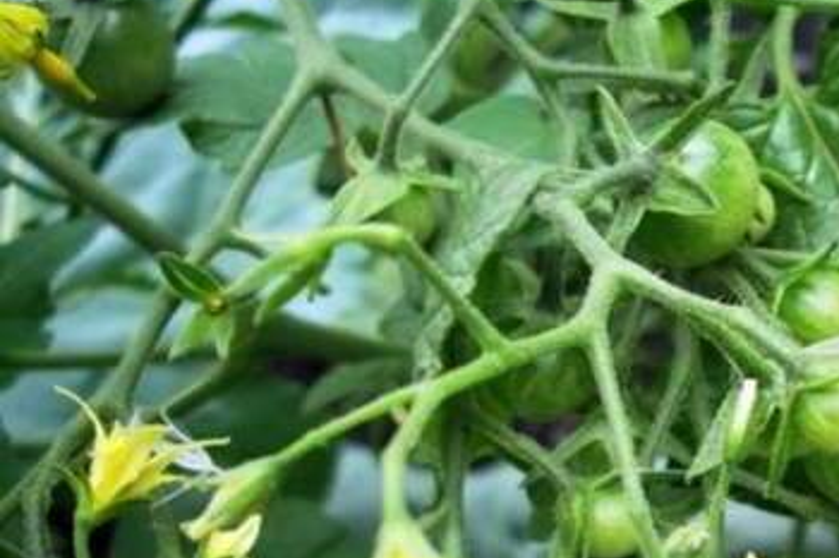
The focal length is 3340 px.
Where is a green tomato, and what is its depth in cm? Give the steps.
Location: (729, 202)
Edge pixels: (672, 267), (741, 140)
Apparent size = √((741 − 672)² + (267 − 140)²) = 145 px
Real size ≈ 1.6 cm
Distance = focal length × real size ÷ apparent size = 3340 × 1.6 ÷ 145 = 36.9 cm
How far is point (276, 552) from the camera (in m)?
0.521
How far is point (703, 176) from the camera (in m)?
0.374
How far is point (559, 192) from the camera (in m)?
0.370
